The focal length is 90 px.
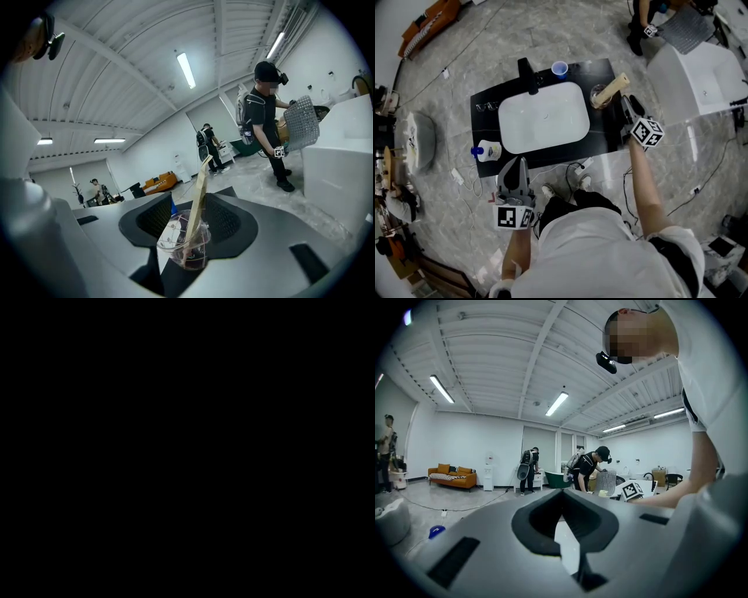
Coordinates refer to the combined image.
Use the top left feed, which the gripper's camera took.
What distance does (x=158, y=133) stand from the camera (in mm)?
3726

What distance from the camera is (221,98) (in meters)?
3.03

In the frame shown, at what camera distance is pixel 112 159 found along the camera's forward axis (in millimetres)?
3571

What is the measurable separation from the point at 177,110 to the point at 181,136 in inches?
40.79

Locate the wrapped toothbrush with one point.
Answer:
(198, 195)

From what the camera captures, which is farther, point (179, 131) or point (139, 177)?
point (139, 177)

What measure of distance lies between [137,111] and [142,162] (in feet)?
8.26

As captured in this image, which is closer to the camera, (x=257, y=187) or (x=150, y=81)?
(x=257, y=187)

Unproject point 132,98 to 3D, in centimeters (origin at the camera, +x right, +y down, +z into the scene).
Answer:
(-141.0, -133.1, 186.5)

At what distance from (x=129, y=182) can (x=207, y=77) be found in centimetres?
567.4

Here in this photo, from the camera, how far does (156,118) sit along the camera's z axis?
11.153 ft

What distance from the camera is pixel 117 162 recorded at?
376.3 cm

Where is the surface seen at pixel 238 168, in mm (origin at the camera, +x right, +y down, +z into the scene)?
(1369, 491, 2128)

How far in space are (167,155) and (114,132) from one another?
2182mm

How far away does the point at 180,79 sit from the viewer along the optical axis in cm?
208.6

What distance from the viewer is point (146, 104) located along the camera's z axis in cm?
237.1

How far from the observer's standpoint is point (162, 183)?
10.597 feet

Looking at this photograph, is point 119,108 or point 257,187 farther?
point 119,108

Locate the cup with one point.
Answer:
(185, 244)
